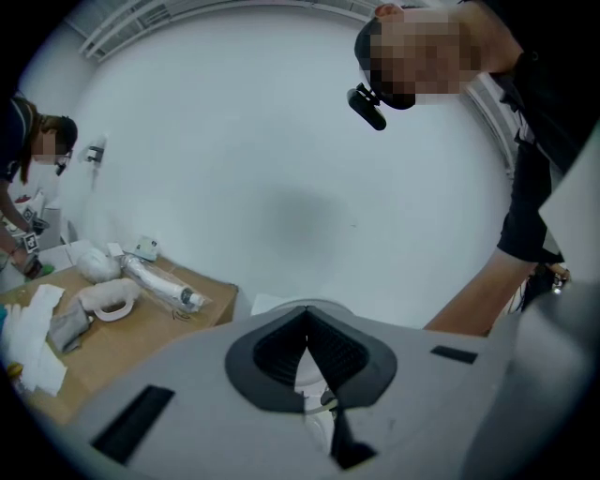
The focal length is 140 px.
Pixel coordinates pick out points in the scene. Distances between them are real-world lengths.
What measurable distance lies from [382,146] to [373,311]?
2.587 feet

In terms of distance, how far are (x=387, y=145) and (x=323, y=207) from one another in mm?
430

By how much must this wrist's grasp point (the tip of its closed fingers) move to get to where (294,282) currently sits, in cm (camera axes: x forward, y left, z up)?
(45.4, 3.6, -13.0)

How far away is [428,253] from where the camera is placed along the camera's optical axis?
0.61 metres

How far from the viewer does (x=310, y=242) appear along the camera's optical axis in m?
0.55

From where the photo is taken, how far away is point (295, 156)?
0.50 m

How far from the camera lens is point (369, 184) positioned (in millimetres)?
536

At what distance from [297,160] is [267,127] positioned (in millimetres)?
192

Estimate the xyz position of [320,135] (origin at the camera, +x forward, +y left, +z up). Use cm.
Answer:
(49.3, -7.4, 41.2)

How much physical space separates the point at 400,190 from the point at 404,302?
0.59 m

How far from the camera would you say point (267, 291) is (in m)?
0.56

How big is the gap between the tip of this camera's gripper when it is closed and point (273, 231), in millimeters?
442

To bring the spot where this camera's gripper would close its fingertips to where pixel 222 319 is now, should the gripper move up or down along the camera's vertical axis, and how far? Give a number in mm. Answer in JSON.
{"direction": "down", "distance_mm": 217}

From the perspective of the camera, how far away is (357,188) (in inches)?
21.04

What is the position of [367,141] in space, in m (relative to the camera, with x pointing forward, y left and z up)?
(0.509, -0.286, 0.420)

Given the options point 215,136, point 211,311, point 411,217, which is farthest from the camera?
point 411,217

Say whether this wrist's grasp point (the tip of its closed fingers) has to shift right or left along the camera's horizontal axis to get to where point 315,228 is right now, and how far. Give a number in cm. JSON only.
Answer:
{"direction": "right", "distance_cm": 4.5}

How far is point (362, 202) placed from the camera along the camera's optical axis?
544 mm

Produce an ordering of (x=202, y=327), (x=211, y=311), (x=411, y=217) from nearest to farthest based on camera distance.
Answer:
(x=202, y=327) → (x=211, y=311) → (x=411, y=217)

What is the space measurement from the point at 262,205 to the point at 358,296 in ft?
1.89

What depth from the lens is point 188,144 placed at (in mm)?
445

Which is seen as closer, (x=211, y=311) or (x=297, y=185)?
(x=211, y=311)

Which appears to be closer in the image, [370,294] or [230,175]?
[230,175]

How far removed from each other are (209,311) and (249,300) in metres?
0.21

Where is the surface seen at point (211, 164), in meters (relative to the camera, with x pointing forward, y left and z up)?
(0.471, 0.359, 0.293)

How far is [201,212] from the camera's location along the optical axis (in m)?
0.49

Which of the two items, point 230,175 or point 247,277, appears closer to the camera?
point 230,175
